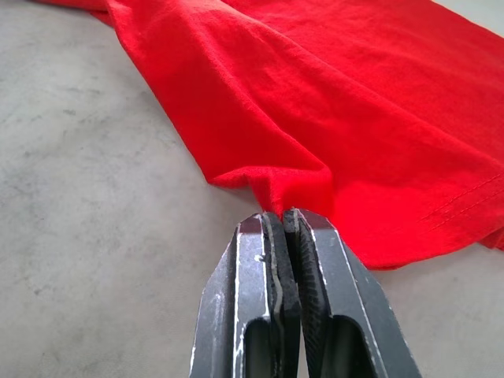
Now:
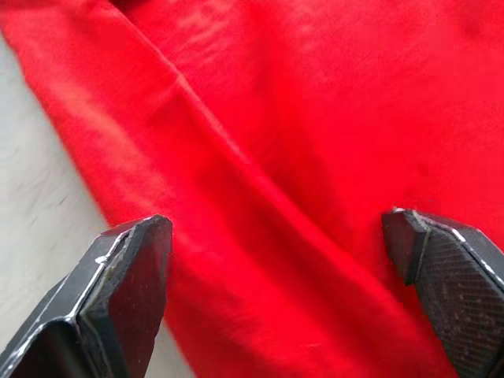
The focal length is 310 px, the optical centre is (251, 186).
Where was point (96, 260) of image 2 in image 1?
on the gripper
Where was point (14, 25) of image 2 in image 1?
out of view
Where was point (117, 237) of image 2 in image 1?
on the gripper
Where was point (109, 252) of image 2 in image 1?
on the gripper
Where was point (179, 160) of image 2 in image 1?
out of view
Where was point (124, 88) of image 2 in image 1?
out of view
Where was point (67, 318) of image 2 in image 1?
on the gripper
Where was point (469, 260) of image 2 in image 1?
on the gripper
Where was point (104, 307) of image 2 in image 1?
on the gripper
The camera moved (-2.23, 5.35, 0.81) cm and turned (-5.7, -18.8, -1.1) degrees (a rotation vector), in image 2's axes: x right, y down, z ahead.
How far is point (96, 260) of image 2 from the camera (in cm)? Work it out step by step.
In image 1: it moves with the camera, so can't triangulate
Estimated depth ≈ 6.8 cm
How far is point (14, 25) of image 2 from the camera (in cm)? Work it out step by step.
In image 1: out of view, so can't triangulate
Estimated depth ≈ 16.3 cm
